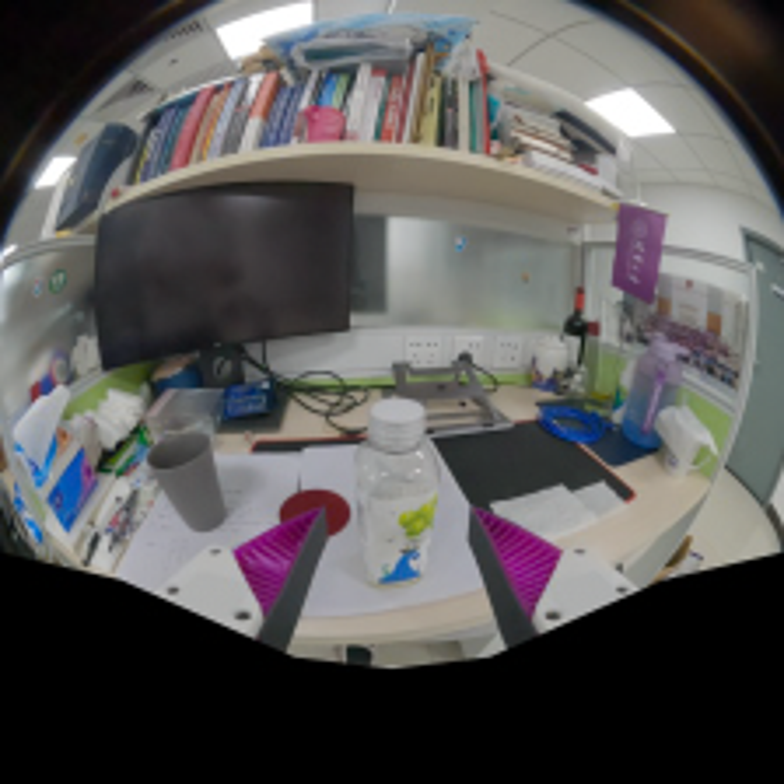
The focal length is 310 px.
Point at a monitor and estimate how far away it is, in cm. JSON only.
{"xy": [222, 267], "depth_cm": 47.2}
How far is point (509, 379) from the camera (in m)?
0.80
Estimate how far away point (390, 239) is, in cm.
64.6
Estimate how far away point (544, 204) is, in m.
0.53
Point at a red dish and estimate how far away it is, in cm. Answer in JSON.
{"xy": [306, 498], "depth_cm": 36.7}
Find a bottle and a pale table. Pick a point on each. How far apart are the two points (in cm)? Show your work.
Bottle: pixel (400, 491), depth ≈ 18.5 cm
Pale table: pixel (596, 533), depth ≈ 29.0 cm
Offset across the image ≈ 27.9 cm
Depth offset = 29.0 − 18.5 = 10.5 cm
Distance = √(offset across the image² + depth offset²) = √(27.9² + 10.5²) = 29.8 cm
